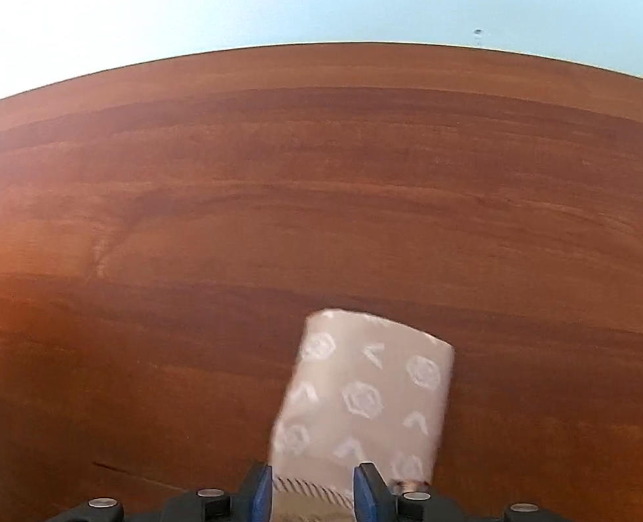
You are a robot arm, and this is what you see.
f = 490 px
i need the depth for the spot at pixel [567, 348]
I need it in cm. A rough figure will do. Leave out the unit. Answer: 26
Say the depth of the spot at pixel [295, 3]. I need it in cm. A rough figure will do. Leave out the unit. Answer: 51
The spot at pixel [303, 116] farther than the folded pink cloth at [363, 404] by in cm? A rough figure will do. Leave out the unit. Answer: 21
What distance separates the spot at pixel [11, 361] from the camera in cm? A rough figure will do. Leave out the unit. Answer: 31
